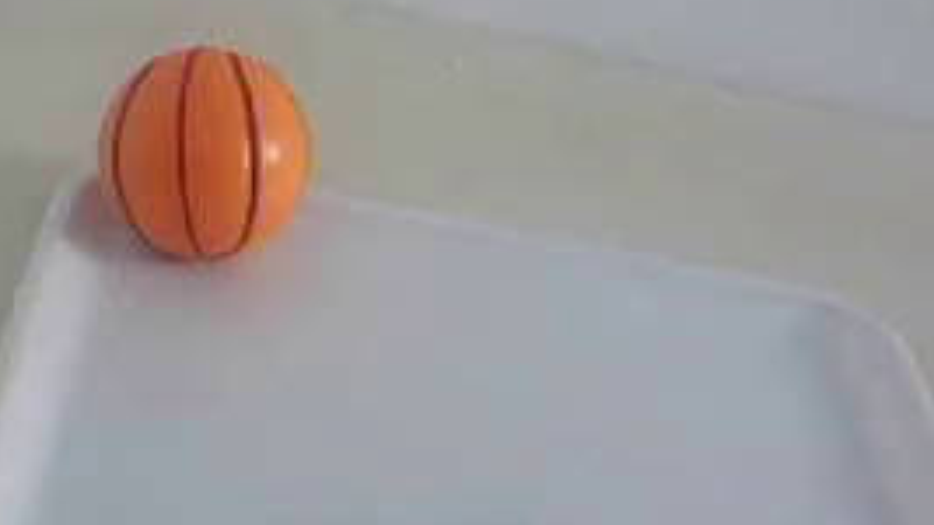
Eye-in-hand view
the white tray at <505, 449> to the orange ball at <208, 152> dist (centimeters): 11.5
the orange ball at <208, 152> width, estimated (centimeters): 6.0
